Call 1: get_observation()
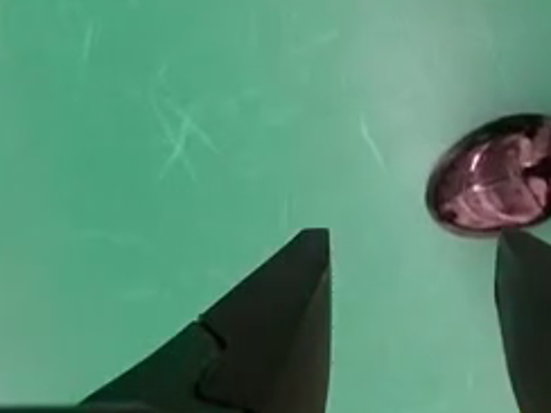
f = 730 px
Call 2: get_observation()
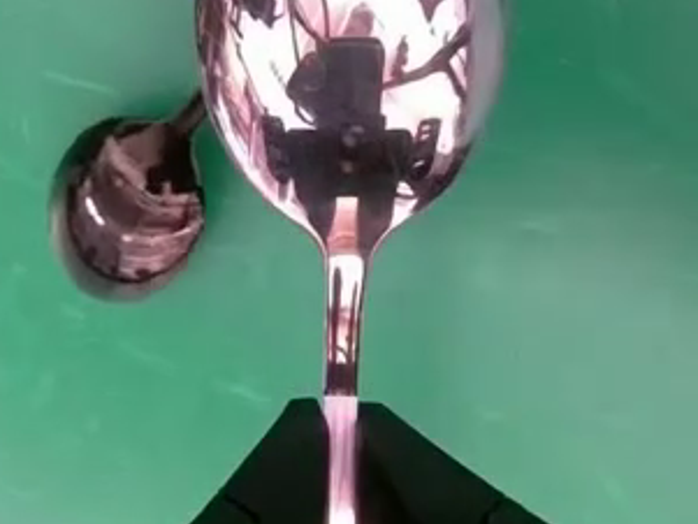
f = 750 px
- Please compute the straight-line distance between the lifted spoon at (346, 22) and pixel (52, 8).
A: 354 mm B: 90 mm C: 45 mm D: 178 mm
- B
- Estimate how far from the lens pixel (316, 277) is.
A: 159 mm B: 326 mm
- A
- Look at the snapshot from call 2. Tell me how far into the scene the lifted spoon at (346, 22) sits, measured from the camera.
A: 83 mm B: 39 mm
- A
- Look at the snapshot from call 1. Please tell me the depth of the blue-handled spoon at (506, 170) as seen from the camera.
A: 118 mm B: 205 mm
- B
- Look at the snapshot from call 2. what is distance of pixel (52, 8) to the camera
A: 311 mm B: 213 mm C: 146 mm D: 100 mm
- C
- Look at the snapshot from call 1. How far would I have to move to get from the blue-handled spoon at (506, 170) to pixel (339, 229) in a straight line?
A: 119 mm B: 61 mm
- B
